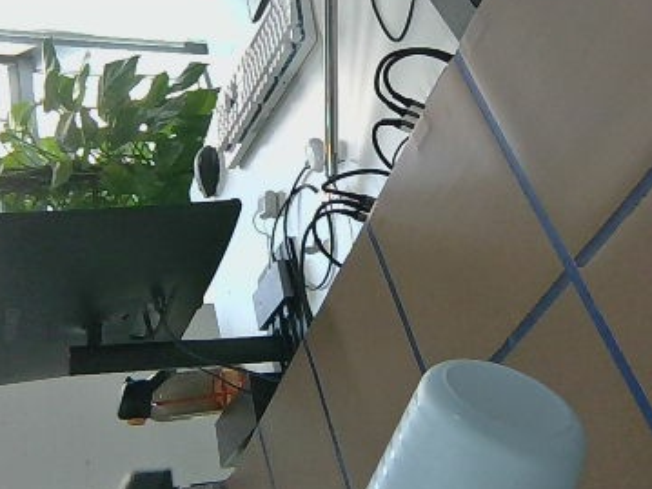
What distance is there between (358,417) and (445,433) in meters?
0.705

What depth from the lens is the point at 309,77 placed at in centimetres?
123.9

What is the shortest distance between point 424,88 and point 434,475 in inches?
26.11

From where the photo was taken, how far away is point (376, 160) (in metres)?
1.040

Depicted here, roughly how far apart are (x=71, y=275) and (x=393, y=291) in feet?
1.560

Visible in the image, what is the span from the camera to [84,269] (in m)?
1.122

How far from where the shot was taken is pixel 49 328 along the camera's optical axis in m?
1.229

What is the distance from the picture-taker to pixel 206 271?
4.018 ft

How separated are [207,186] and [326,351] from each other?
767 mm

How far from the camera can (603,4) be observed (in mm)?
567

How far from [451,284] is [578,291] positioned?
0.560ft

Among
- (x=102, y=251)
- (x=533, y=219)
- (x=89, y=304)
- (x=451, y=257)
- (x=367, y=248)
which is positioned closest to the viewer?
(x=533, y=219)

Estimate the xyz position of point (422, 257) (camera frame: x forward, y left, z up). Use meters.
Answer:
(0.810, -0.092, -0.012)

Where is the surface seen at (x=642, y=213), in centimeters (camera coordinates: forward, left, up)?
(54.7, -20.8, 2.0)

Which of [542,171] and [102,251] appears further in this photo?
[102,251]

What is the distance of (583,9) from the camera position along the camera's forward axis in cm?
58.5

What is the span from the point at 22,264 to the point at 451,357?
1.909 feet

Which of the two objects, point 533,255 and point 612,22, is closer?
point 612,22

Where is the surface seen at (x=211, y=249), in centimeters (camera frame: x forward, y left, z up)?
(118.1, 15.8, -0.7)

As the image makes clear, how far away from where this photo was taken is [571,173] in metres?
0.607

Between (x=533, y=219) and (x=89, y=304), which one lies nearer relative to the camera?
(x=533, y=219)

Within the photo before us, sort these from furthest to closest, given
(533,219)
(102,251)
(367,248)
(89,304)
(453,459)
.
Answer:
(89,304), (102,251), (367,248), (533,219), (453,459)

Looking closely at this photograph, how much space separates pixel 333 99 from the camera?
1100mm
